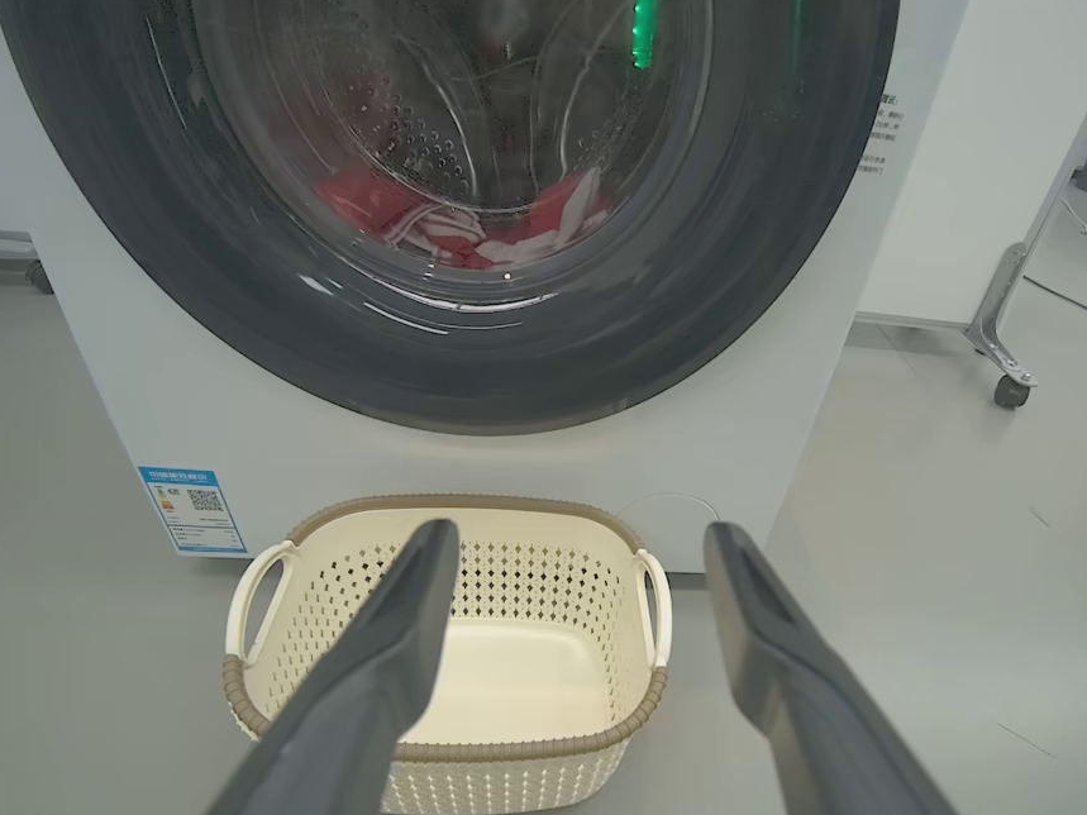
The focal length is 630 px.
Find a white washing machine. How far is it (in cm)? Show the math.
Location: (459, 232)
Edge pixels: (52, 282), (863, 282)
Size in pixels = 863 - 52 = 811 px
True size ≈ 55.8 cm
Depth = focal length · true size / size in pixels = 630 · 55.8 / 811 = 43.3 cm
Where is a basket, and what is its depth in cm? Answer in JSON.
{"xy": [549, 685], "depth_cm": 53.4}
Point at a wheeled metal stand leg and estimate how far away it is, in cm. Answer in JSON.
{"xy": [1016, 381], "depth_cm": 100.1}
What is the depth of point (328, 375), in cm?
41.8
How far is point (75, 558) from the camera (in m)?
0.60
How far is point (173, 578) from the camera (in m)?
0.59
